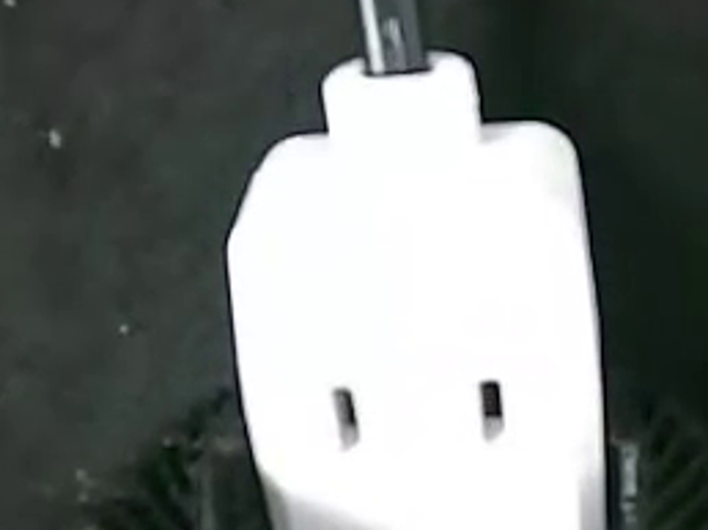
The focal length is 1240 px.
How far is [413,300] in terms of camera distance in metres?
0.099

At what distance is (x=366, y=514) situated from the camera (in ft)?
0.352

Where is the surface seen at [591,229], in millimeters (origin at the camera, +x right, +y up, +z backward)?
(24, 4, -125)

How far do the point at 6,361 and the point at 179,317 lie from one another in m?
0.019

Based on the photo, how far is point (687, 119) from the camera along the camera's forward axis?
120 mm

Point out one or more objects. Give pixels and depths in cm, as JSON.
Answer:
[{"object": "white socket", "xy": [418, 339], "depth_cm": 10.0}]

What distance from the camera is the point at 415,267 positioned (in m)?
0.098

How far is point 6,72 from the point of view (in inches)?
4.78

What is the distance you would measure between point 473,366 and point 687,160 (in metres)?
0.037

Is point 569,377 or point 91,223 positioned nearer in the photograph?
point 569,377

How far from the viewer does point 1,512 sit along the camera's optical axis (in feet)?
0.459

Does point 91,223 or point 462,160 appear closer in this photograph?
point 462,160

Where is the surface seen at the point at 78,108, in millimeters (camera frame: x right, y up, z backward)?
(-26, 15, -122)

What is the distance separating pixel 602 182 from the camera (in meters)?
0.123

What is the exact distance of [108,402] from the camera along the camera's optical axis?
0.134 m

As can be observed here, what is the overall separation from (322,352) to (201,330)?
31mm

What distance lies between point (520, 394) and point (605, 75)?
3.6 centimetres
